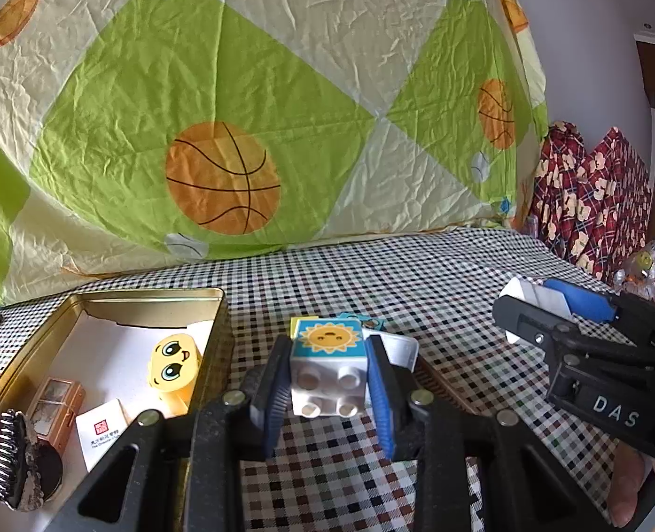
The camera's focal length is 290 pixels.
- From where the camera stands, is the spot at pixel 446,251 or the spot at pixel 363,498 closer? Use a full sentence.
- Of the spot at pixel 446,251 and the spot at pixel 363,498, the camera is closer to the spot at pixel 363,498.
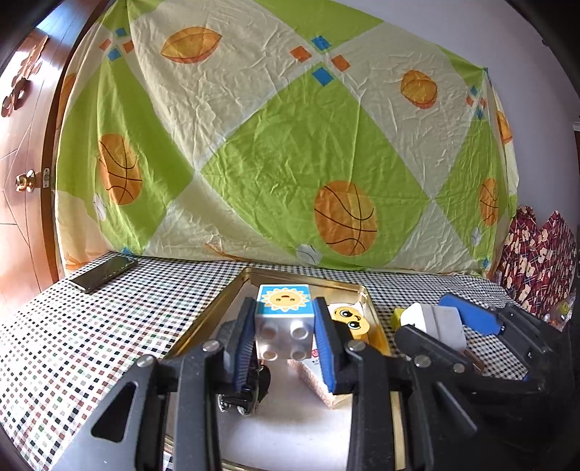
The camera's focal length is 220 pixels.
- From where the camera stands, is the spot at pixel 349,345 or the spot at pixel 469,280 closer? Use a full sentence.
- Of the spot at pixel 349,345 and the spot at pixel 469,280, the camera is closer to the spot at pixel 349,345.
